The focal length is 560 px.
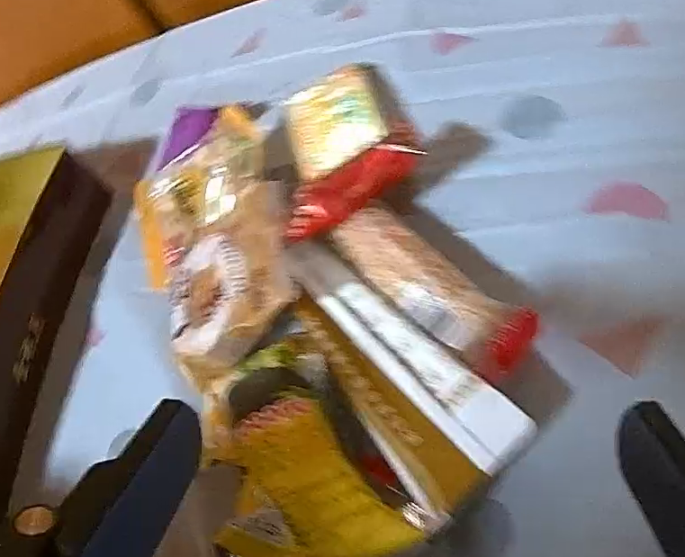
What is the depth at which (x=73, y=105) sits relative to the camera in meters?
0.485

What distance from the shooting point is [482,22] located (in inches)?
12.33

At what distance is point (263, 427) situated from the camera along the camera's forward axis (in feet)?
0.662

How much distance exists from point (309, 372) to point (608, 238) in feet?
0.449

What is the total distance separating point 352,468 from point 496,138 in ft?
0.576

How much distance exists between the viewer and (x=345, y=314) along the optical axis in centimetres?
22.4

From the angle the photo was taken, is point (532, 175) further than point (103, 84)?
No

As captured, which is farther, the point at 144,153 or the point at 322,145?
the point at 144,153

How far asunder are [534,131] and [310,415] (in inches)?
6.82

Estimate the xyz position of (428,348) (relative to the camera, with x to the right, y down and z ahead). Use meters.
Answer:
(0.031, 0.025, 0.196)

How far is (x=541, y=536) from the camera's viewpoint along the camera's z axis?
173mm

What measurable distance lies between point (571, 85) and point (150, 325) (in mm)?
264

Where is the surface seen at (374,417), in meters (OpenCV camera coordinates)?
(0.011, 0.048, 0.188)

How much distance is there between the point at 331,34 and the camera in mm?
365

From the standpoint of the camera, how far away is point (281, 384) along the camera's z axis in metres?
0.219

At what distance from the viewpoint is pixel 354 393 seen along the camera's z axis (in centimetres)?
19.9

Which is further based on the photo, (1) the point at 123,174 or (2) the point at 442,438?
(1) the point at 123,174

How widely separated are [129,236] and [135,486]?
0.933ft

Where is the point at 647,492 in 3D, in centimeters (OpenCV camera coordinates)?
(5.6, 4.2, 8.8)

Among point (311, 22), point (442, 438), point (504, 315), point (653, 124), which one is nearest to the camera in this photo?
point (442, 438)

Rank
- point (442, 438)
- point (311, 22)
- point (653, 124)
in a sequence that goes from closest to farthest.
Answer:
point (442, 438), point (653, 124), point (311, 22)

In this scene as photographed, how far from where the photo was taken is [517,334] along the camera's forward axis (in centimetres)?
19.8

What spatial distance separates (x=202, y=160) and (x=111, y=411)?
5.78 inches
